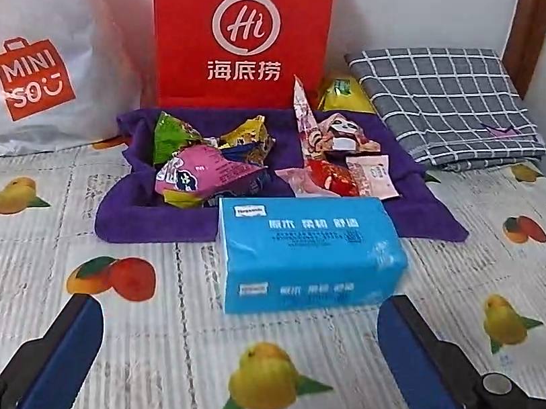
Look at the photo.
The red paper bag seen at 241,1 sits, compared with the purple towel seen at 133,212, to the right in the photo.
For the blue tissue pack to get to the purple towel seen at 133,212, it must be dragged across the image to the left.
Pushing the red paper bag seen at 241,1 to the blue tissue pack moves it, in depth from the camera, closer
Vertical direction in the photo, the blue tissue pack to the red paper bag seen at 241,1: up.
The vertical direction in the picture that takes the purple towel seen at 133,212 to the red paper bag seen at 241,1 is up.
